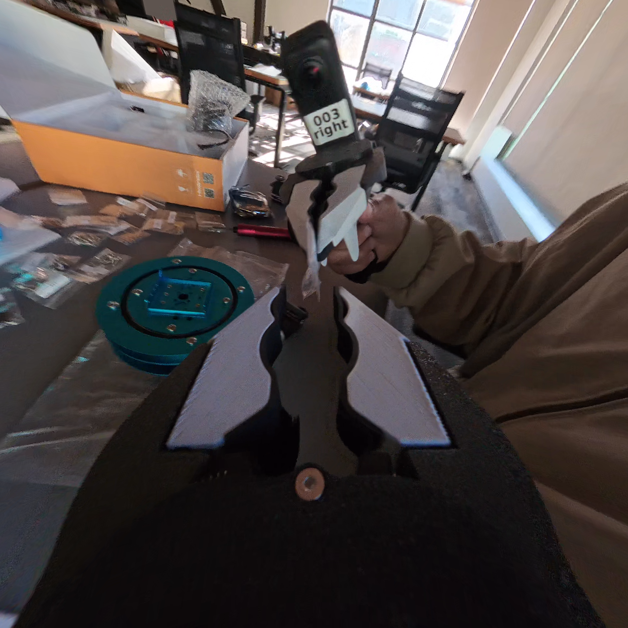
If you stretched a string from the teal round disc @ (175,305) straight to the red-handled screwdriver @ (263,232), how long would it be? A rough figure will do. Answer in a sentence.

I'd say 26 centimeters.

If you stretched a string from the bag @ (311,278) straight to the spot at (521,215), how long would it be? A rough figure will do. Answer in a sentence.

I'd say 328 centimeters.

If you stretched a string from the spot at (48,330) straight to the spot at (532,86), how long would it be? A rough figure will do. Answer in a sentence.

I'd say 551 centimeters.

If you stretched a string from the spot at (137,56) straight to the spot at (494,80), how long would it be? A rough figure will do. Answer in a sentence.

I'd say 527 centimeters.

If you stretched a string from the spot at (104,118) straight to the spot at (548,180), how long would it be? A rough figure will do. Answer in a sentence.

I'd say 345 centimeters.

Judging by depth only, is the spot at (104,118) nearer to the viewer than the red-handled screwdriver @ (263,232)? Yes or no?

no

What's the depth of the bag @ (311,278) in this frame? A rough figure will do. Tell me briefly.

Around 16 centimeters.

How far back is the spot at (494,80) relative to the spot at (521,215), as seen by the camera? A rough figure will do. Answer in a sentence.

Depth difference is 182 centimeters.

